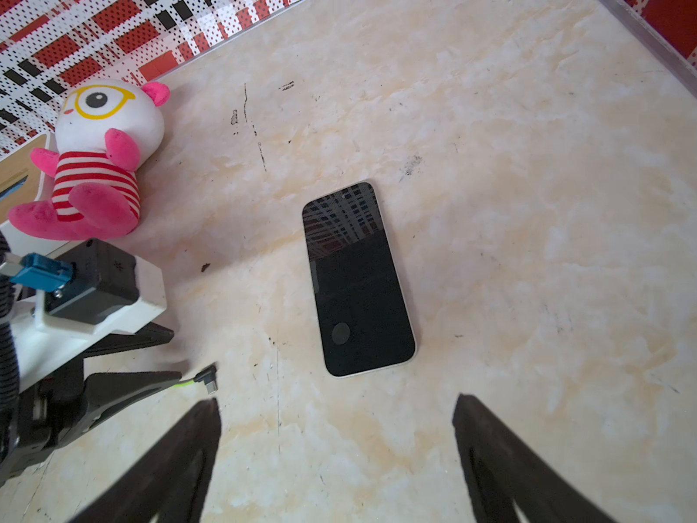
Which object has the greater depth, the surface at (306, 165) or the surface at (445, 164)?

surface at (306, 165)

What's the depth to the surface at (276, 482)? Use meters. Leave out the unit.

0.215

Under 0.7m from the camera, the surface at (491, 100)? True or false?

true

Length of the straight line joining the surface at (211, 74) and the surface at (276, 482)? Use meters. Leave out the unit.

0.473

